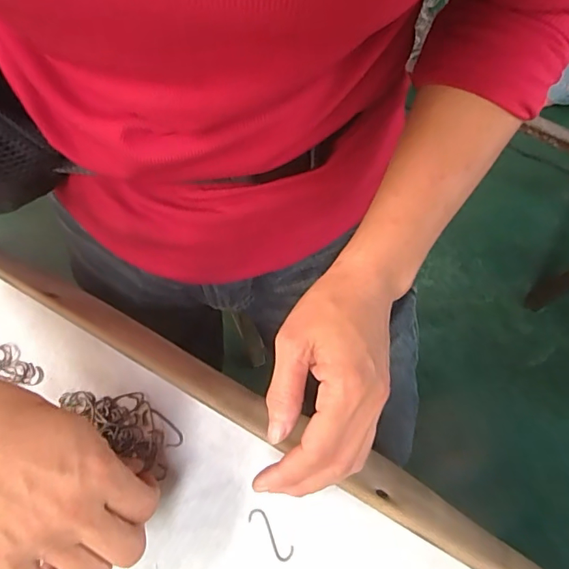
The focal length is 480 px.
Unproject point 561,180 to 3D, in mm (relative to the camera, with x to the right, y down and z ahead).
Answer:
(748, -280, 1289)

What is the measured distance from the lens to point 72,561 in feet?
0.80

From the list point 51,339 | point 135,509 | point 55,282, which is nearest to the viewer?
point 135,509

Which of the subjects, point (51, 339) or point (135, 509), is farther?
point (51, 339)

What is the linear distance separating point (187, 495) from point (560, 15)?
35.2cm

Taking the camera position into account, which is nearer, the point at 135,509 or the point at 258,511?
the point at 135,509

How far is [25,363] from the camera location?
1.097 ft

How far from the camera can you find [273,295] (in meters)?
0.43

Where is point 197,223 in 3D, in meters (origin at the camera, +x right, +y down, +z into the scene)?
(-0.059, -0.042, 0.330)

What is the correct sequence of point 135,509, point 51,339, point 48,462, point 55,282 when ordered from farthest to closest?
1. point 55,282
2. point 51,339
3. point 135,509
4. point 48,462

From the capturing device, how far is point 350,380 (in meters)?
0.25

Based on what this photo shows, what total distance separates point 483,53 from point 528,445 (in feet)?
3.42

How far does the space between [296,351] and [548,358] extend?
1108 mm

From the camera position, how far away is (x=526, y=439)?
3.537 feet

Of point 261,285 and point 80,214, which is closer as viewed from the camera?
point 80,214

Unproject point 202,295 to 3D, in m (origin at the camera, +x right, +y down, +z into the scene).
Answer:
(-0.071, 0.010, 0.420)

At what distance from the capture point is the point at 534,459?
42.02 inches

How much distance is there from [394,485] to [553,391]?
3.291ft

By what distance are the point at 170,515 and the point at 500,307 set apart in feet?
3.50

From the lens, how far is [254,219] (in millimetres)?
340

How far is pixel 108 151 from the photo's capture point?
10.90 inches

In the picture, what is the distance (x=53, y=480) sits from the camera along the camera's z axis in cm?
23.2

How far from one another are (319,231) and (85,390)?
0.21 meters
